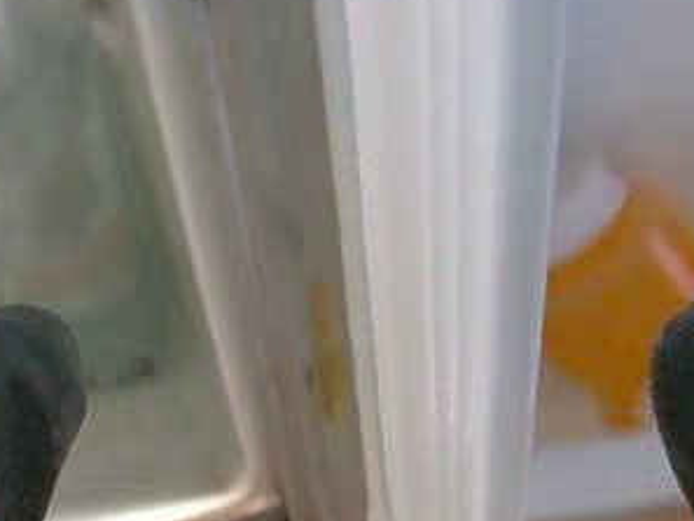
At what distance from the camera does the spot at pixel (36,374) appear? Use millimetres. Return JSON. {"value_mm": 86}
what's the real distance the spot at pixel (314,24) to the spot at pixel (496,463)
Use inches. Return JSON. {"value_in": 4}
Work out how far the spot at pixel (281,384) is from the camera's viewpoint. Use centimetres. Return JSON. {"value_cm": 30}
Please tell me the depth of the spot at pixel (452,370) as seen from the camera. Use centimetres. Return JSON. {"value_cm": 21}
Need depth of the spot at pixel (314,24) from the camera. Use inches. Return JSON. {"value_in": 8}
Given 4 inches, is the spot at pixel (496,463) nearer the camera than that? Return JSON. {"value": false}
